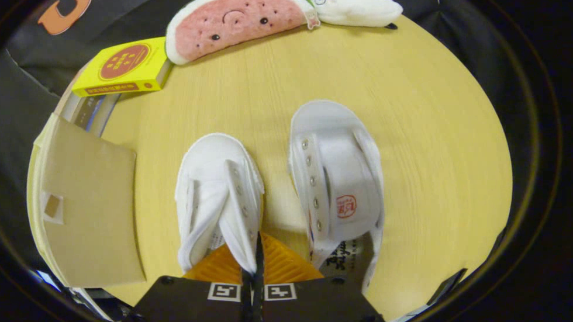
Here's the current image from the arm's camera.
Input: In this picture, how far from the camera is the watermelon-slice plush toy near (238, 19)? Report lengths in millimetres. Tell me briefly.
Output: 216mm.
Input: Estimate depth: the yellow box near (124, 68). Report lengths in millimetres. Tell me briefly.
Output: Somewhere near 234mm.
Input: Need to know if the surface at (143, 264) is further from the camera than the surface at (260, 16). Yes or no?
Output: no
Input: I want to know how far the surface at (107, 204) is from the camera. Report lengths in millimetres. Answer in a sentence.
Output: That's 153mm.
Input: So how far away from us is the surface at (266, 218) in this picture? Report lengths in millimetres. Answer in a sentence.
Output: That's 185mm.
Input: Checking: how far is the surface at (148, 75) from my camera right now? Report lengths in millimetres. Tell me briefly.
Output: Roughly 246mm.
